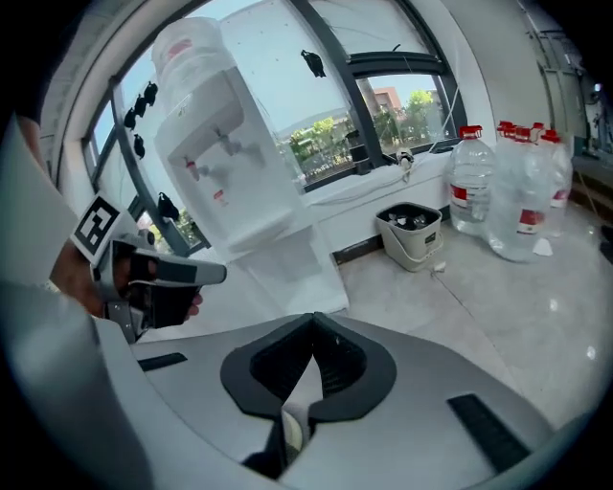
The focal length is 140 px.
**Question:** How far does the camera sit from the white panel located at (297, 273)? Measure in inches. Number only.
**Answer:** 19.9

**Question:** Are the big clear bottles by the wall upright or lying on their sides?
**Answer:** They are upright.

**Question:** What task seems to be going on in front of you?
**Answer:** Possibly something at the water dispenser, using hand-held grippers.

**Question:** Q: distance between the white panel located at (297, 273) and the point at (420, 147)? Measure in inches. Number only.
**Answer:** 44.4

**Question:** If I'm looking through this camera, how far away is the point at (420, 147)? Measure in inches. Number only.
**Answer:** 29.6

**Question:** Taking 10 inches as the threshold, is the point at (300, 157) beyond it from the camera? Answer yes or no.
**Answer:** Yes

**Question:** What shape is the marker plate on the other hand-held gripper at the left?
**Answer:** The marker plate is a flat square.

